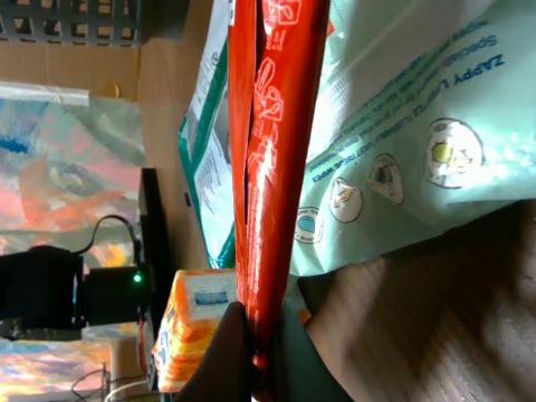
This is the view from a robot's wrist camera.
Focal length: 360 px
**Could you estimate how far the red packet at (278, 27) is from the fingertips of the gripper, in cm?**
Approximately 7.3 cm.

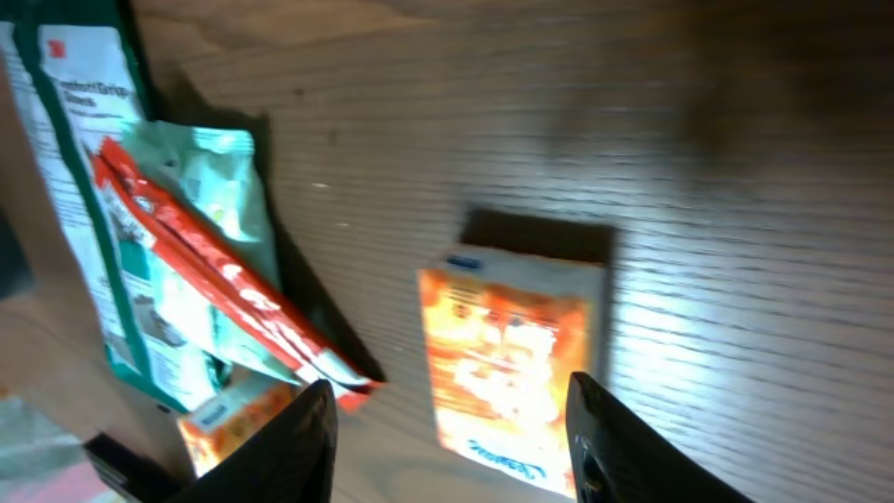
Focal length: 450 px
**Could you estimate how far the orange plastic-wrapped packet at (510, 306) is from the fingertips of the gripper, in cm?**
Approximately 4.0 cm.

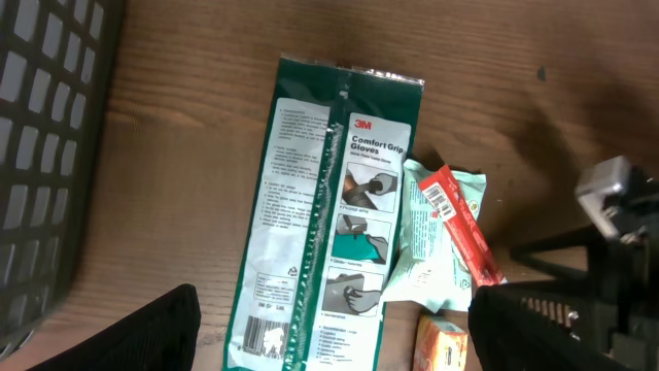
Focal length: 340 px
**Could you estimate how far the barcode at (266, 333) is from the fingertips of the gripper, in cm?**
Approximately 21.2 cm.

